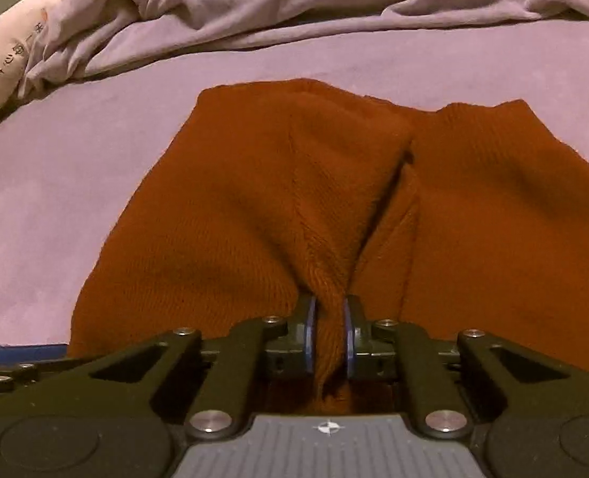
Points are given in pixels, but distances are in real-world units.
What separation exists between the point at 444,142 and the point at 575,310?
122 millimetres

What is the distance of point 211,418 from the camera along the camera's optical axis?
60mm

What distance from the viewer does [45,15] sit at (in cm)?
64.9

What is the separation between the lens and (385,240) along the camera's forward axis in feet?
0.567

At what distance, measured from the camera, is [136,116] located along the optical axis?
17.53 inches

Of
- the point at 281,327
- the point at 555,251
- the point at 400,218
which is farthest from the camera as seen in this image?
the point at 400,218

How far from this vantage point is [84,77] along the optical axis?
0.657 meters

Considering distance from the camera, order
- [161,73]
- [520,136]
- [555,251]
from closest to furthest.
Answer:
[555,251] → [520,136] → [161,73]

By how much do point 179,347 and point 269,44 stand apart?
0.495 metres

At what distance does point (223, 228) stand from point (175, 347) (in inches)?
3.49

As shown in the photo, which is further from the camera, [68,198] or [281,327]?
[68,198]

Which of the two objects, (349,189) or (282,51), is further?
(282,51)

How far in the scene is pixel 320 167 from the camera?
178 millimetres

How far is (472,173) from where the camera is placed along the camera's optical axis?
0.648 ft

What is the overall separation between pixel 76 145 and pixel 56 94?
31.5 centimetres

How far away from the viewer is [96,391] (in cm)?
6.3

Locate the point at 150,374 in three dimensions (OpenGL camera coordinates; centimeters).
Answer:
(-2.9, -2.7, -7.2)

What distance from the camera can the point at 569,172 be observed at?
0.172m

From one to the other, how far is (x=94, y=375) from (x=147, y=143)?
36.3 cm

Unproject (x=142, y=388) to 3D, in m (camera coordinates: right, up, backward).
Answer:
(-0.028, -0.028, -0.066)

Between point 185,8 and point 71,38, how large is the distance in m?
0.285

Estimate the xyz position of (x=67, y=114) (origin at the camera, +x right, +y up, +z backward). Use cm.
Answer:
(-37.2, 19.2, -54.8)

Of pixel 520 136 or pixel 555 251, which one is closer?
pixel 555 251
